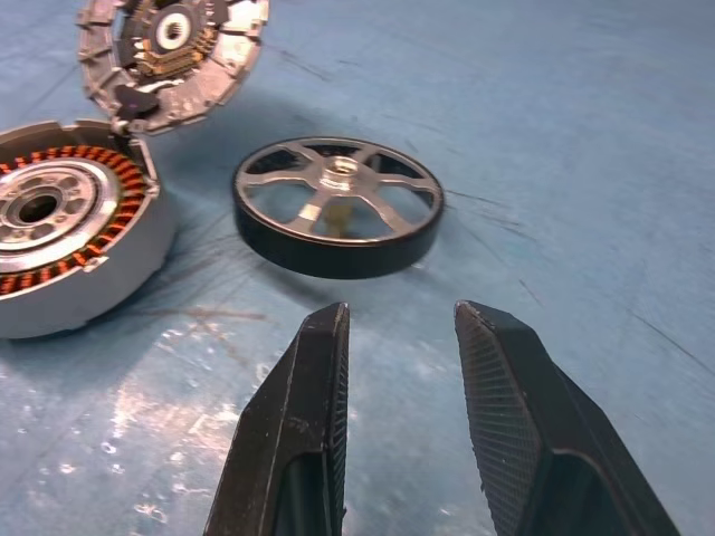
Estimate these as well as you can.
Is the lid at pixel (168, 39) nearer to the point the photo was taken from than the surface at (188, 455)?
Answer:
nope
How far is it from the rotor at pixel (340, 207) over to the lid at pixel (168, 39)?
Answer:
0.107 metres
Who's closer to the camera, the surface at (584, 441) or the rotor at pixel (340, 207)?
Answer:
the surface at (584, 441)
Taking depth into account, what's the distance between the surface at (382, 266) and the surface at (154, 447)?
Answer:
0.100 metres
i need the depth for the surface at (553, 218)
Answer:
0.205 metres
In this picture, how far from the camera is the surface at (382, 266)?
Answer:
0.166 metres
